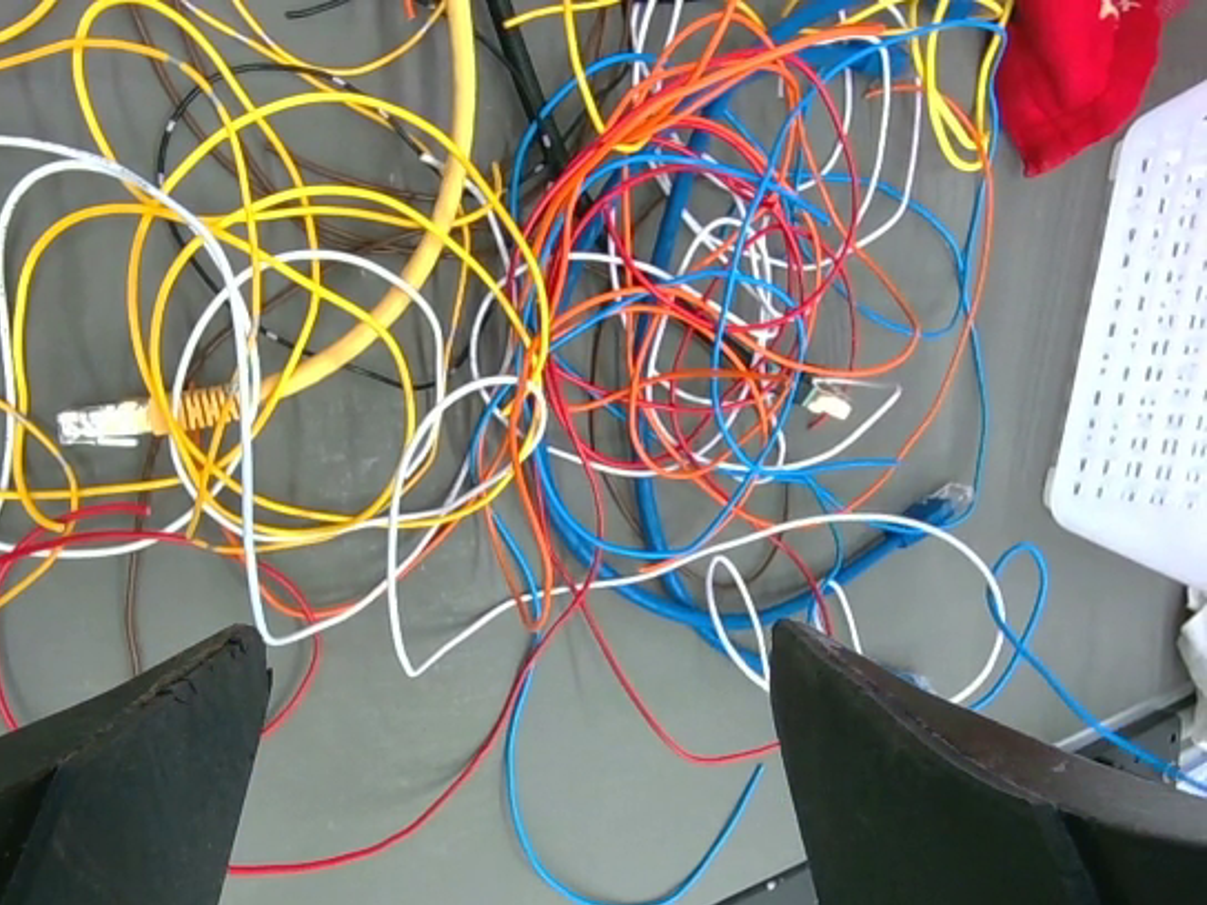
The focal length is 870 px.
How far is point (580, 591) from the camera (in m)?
0.295
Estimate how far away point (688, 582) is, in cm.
32.2
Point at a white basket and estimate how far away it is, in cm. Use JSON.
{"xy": [1130, 471], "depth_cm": 37.5}
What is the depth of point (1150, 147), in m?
0.384
